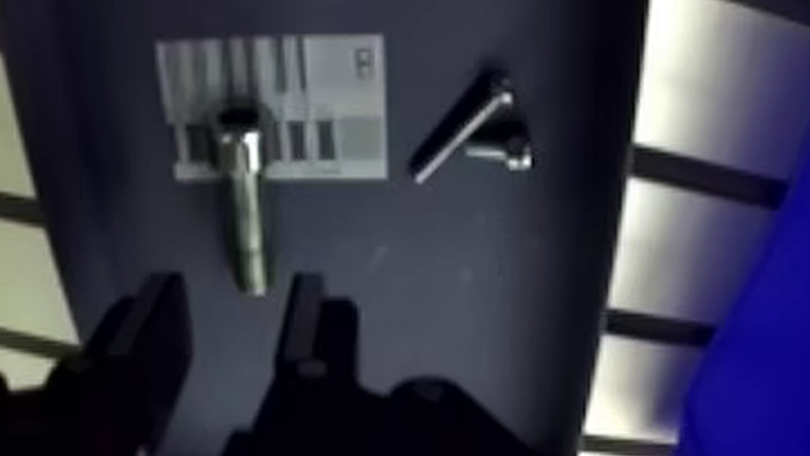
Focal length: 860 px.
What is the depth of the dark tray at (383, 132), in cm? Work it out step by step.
Real size ≈ 12.4 cm
Edge pixels: (23, 132), (629, 132)
Apparent size = 629 - 23 = 606 px
Distance from the camera = focal length * real size / apparent size = 860 * 12.4 / 606 = 17.6 cm
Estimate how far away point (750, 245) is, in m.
0.22
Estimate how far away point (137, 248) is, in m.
0.21
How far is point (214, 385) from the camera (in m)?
0.24
